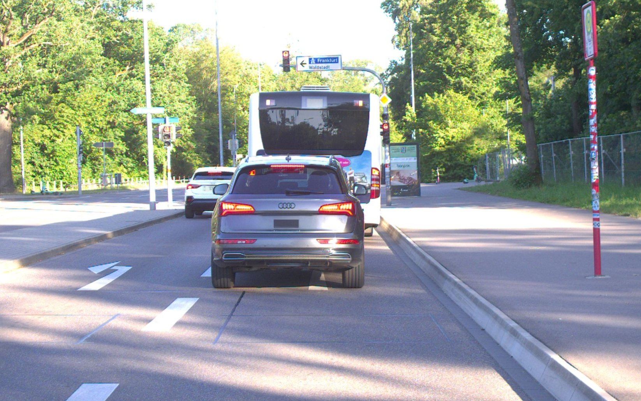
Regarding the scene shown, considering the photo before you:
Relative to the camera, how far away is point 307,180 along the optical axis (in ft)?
51.9

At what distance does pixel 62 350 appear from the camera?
438 inches

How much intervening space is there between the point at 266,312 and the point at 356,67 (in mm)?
37107

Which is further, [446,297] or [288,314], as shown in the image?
[446,297]

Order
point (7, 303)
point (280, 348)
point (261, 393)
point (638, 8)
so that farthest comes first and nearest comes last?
1. point (638, 8)
2. point (7, 303)
3. point (280, 348)
4. point (261, 393)

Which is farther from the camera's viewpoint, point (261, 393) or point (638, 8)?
point (638, 8)

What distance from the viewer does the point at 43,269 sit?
1995 centimetres

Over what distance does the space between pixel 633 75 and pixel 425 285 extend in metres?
33.4

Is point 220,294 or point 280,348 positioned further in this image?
point 220,294

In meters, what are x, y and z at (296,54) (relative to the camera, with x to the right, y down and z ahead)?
(-0.92, -5.49, 50.54)

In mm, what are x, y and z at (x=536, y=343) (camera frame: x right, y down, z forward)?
(1678, 1109, 10412)

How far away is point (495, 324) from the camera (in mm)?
12477

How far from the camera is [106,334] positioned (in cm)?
1237

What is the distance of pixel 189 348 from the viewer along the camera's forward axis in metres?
11.3

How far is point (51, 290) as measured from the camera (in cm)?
1642

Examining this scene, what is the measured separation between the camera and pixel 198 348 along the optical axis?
11.2m

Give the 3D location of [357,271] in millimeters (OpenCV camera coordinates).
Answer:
(448, 850, 16118)

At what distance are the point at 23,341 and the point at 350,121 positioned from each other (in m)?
14.1

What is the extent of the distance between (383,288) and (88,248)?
934 centimetres

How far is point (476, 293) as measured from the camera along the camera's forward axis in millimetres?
14455

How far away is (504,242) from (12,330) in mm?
11591

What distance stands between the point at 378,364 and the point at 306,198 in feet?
18.0

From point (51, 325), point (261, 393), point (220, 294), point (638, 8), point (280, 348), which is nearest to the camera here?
point (261, 393)
